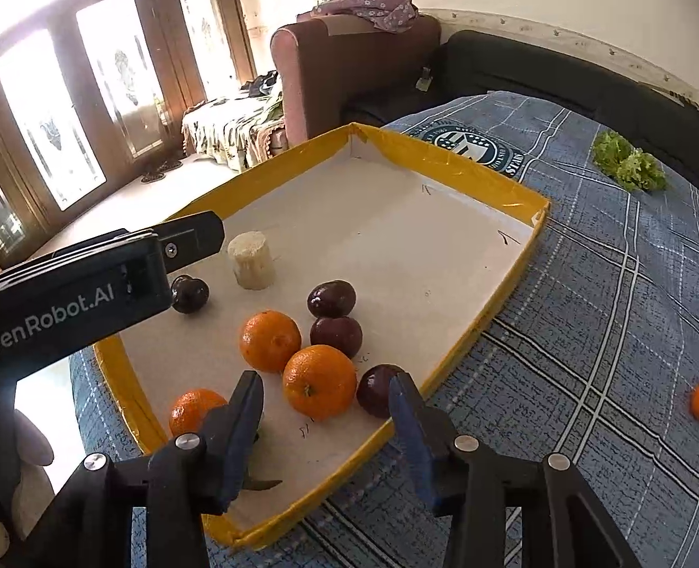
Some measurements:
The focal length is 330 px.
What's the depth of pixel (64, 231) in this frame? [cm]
197.1
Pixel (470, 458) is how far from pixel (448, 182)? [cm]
27.5
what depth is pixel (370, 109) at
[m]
1.203
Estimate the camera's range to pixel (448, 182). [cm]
29.3
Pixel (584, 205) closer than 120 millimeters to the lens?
No
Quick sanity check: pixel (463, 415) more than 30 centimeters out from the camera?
No
